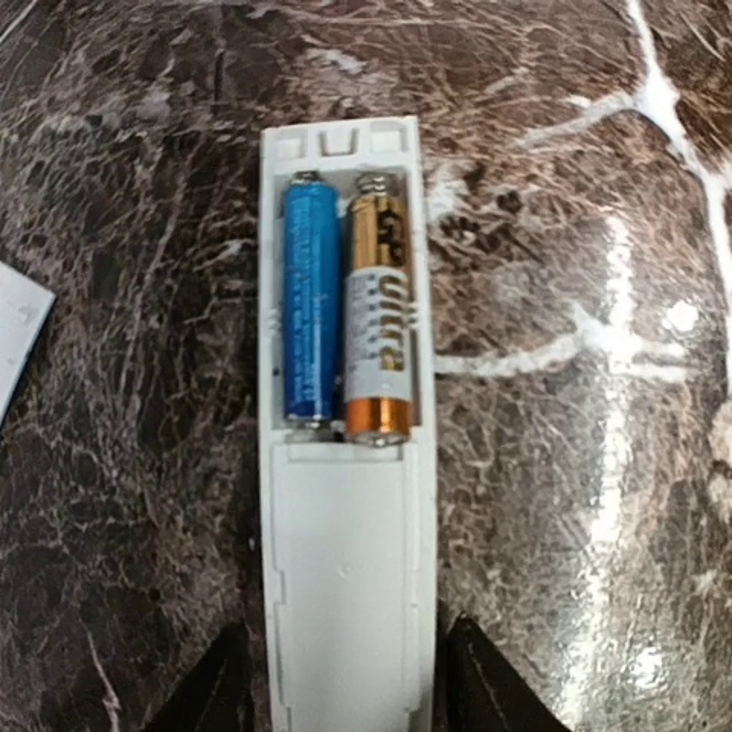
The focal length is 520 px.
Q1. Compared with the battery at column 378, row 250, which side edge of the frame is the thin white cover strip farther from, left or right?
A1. Right

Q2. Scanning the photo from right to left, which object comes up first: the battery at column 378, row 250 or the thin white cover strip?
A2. The battery

